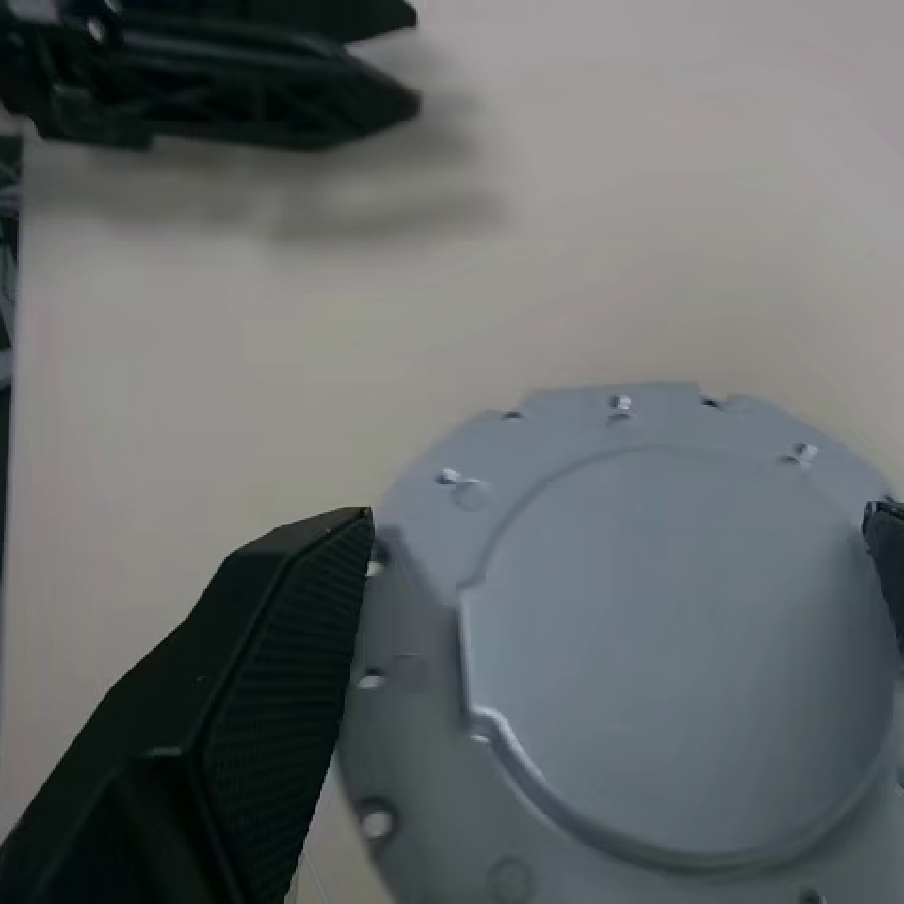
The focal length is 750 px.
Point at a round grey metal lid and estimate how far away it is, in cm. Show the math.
Position in the image: (678, 648)
Edge pixels: (464, 667), (891, 647)
Size in pixels = √((891 − 464)² + (667 − 647)²) = 427 px
True size ≈ 5.2 cm
Depth = focal length × true size / size in pixels = 750 × 5.2 / 427 = 9.1 cm
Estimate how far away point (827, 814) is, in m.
0.081
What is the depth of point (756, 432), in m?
0.110
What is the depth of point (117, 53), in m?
0.164
